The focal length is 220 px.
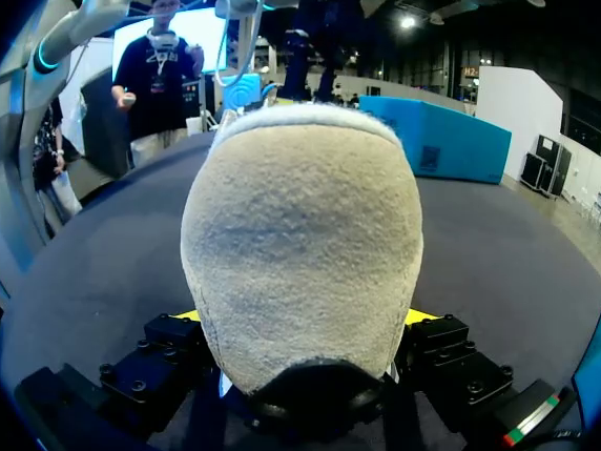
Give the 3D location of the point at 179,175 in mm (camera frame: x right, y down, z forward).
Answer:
(-236, -97, 376)

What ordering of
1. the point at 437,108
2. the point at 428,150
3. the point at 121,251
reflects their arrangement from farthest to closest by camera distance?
1. the point at 428,150
2. the point at 437,108
3. the point at 121,251

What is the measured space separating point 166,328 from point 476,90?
7.084 m

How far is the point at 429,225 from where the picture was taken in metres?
0.228

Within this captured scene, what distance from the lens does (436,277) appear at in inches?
6.31

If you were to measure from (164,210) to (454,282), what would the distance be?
0.340m

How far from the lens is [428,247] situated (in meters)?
0.194

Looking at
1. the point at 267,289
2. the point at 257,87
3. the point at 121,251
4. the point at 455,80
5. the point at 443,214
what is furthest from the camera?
the point at 455,80

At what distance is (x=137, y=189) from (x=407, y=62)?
7.572 meters

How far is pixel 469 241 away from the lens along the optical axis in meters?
0.200

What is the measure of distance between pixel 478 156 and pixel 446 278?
1.201 feet

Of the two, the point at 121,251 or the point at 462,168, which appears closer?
the point at 121,251

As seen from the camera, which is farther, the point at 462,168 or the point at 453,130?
the point at 462,168

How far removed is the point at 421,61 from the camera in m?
4.506

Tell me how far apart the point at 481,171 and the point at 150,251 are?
1.968ft

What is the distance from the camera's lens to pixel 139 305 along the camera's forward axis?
0.132m

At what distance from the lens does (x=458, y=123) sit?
30.5cm

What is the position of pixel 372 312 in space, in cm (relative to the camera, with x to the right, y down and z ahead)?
(2.0, 2.5, 5.7)

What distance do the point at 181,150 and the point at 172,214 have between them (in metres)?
0.415

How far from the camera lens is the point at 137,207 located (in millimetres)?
269

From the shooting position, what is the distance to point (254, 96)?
266.2cm

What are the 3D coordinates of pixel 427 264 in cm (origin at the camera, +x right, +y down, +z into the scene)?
(11.4, 3.5, 17.4)

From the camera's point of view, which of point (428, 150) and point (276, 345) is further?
point (428, 150)
